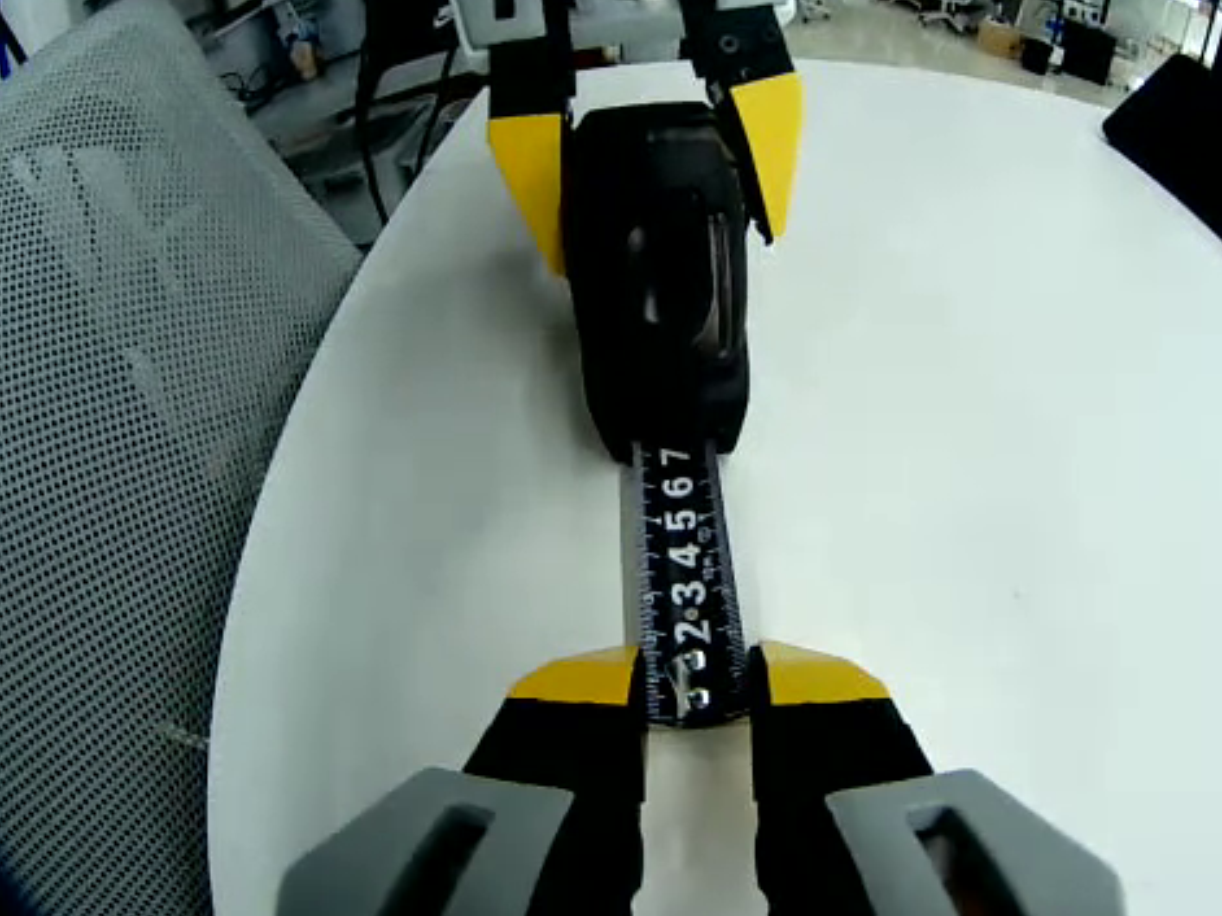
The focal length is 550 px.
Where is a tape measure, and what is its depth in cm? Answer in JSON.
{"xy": [694, 647], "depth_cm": 11.0}
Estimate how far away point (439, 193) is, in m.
0.283
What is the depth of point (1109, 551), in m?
0.130
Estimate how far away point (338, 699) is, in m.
0.111
